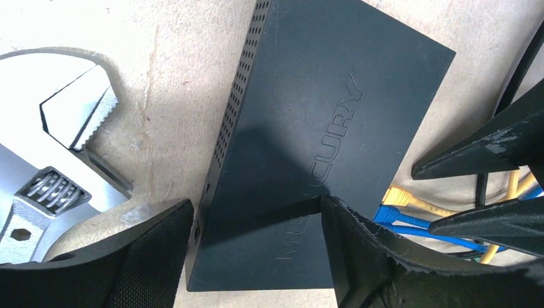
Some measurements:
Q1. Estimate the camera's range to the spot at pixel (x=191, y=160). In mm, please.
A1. The depth is 140 mm.

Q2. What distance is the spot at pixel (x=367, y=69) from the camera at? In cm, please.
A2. It's about 12.4 cm away.

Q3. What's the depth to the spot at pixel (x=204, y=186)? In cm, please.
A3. It's about 14.7 cm away.

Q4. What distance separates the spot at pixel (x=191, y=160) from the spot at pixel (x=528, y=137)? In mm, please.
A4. Estimated: 194 mm.

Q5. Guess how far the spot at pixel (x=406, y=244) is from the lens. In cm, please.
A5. I'd estimate 8.4 cm.

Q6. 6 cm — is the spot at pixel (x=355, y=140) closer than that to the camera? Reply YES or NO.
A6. NO.

